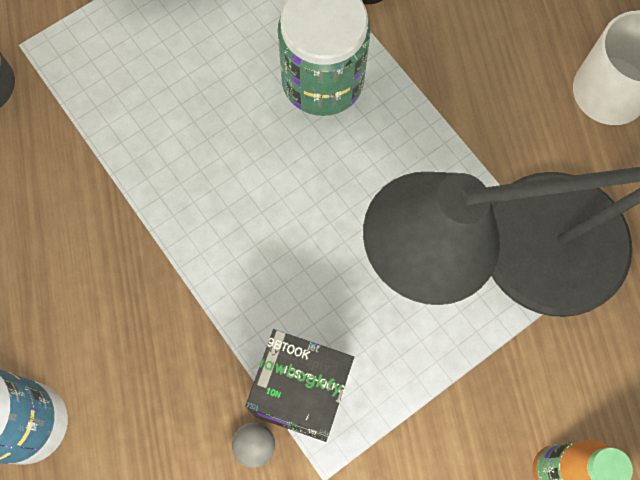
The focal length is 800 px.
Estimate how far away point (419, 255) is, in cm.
61.6
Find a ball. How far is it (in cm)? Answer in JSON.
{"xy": [253, 445], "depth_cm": 71.5}
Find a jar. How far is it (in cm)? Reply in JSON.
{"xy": [323, 53], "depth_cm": 73.5}
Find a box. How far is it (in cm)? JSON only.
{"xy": [299, 385], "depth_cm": 64.4}
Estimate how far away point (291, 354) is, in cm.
65.1
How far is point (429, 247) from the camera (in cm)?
60.6
